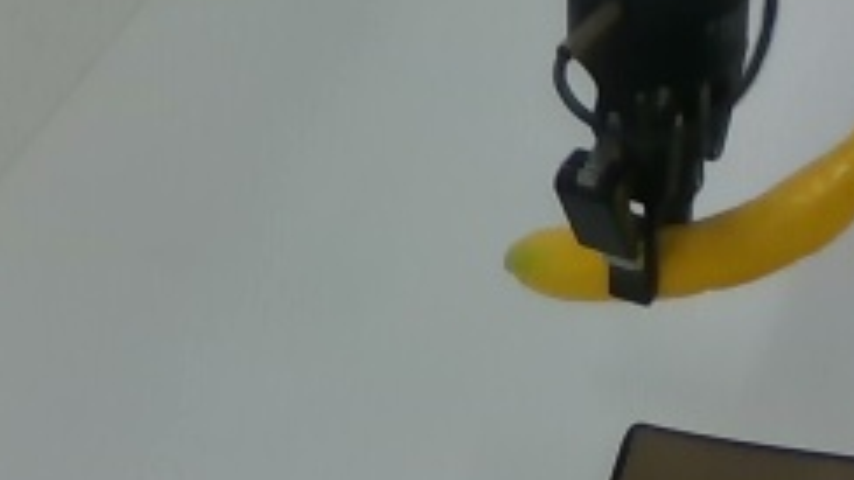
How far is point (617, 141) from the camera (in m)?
0.889
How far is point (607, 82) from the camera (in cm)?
88.2
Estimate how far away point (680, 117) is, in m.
0.899
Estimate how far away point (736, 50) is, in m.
0.877
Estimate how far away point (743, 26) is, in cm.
87.6
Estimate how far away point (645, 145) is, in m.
0.899
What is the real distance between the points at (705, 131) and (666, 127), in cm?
4.2
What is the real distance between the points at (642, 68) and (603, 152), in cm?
4.0
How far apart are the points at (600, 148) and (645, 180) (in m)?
0.046
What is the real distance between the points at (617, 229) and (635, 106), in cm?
5.3
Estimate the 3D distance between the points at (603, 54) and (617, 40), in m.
0.012
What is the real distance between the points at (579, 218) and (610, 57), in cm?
7.5
